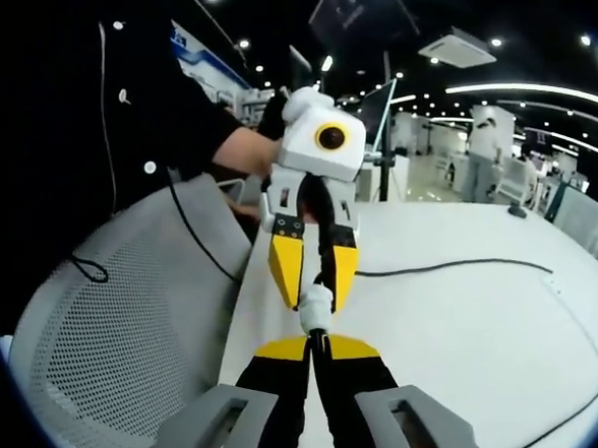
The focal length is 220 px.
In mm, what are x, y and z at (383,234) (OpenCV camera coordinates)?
(182, 21, 437)

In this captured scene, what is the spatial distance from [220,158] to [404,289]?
0.344 m

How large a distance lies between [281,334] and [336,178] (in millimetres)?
179

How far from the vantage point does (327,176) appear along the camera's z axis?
19.8 centimetres

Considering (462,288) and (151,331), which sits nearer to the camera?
(151,331)

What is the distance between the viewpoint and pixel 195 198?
0.316 metres

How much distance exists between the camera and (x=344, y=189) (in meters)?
0.202

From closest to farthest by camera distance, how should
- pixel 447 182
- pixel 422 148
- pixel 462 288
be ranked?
pixel 462 288, pixel 447 182, pixel 422 148

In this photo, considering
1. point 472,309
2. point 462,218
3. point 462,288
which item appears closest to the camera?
point 472,309

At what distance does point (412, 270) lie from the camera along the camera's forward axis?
0.312m

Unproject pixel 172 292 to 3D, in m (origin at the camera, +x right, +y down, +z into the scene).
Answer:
(-0.142, 0.074, 0.202)

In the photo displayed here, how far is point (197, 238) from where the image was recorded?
28.5cm

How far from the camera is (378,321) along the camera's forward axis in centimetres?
22.8

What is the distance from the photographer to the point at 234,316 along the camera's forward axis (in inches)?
9.72

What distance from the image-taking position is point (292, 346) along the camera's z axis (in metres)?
0.088

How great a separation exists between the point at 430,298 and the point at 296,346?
0.828 ft

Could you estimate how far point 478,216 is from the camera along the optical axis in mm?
511

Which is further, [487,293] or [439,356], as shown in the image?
[487,293]

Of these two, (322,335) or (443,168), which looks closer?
(322,335)

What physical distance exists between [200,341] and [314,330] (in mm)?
168

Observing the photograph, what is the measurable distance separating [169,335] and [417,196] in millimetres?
3518

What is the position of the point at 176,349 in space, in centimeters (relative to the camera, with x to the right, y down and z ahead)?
(-12.7, 12.6, 16.6)

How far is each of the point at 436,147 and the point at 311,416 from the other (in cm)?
590.3
